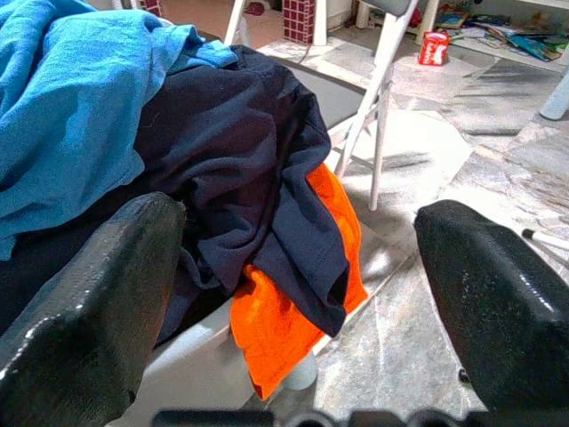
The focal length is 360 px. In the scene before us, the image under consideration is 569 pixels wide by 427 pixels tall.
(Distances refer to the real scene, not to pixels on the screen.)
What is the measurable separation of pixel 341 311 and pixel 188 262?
0.098 m

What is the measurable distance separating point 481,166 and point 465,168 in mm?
56

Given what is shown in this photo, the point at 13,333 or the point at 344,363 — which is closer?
the point at 13,333

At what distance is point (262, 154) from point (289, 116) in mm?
51

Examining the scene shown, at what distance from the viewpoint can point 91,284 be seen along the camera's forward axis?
0.199 feet

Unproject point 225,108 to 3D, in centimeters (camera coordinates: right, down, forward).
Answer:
(-3.8, -6.4, 22.6)

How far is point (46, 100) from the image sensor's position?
0.166 metres

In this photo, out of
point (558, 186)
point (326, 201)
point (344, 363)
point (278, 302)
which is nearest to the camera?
point (278, 302)

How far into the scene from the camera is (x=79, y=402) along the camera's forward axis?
0.059 meters

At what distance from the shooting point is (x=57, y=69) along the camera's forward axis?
0.172m

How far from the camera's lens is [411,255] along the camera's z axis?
97.0 centimetres

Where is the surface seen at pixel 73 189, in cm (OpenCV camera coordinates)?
(-10.7, -1.1, 18.0)

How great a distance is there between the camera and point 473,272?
0.242ft

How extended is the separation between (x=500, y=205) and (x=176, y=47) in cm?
113.6

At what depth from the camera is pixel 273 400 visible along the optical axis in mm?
725

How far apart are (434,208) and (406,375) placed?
779 mm

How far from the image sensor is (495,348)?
2.66 inches

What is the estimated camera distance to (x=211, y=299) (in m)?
0.234

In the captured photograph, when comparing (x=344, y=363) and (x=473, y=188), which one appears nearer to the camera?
(x=344, y=363)

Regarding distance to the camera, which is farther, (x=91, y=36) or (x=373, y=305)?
(x=373, y=305)

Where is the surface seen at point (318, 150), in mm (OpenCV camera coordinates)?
(25, -45, 273)

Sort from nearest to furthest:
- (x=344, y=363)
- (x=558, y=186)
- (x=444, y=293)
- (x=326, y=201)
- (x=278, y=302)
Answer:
1. (x=444, y=293)
2. (x=278, y=302)
3. (x=326, y=201)
4. (x=344, y=363)
5. (x=558, y=186)

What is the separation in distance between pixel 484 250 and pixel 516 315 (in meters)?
0.014
